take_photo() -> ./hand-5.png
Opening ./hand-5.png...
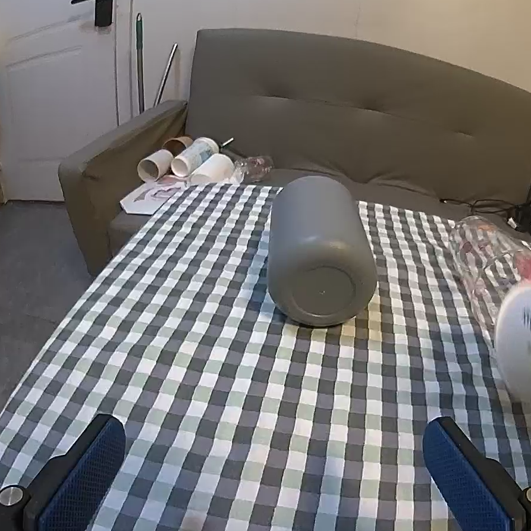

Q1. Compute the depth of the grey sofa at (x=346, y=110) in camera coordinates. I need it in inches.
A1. roughly 37.6 inches

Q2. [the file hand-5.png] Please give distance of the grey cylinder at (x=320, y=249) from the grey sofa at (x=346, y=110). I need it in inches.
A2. roughly 38.0 inches

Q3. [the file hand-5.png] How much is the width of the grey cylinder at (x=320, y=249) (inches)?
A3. roughly 2.5 inches

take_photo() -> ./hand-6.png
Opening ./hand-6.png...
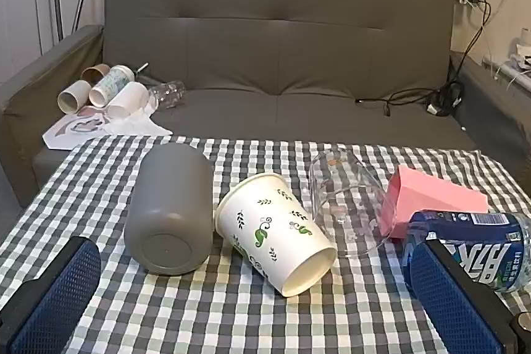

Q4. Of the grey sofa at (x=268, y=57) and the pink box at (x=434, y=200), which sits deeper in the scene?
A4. the grey sofa

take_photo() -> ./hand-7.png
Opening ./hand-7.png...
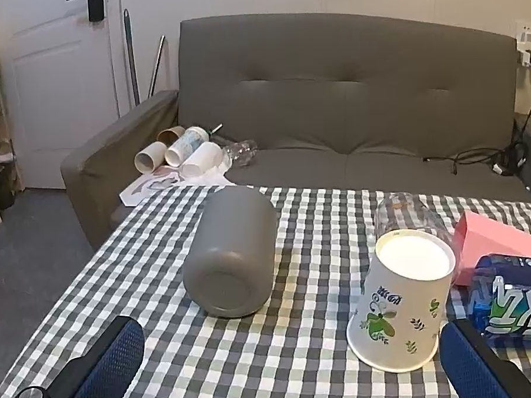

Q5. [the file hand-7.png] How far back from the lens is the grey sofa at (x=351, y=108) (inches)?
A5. roughly 43.4 inches

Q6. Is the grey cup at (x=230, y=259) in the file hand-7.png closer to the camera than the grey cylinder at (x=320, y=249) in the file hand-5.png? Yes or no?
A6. no

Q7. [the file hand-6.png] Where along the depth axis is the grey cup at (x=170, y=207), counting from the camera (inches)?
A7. roughly 10.6 inches

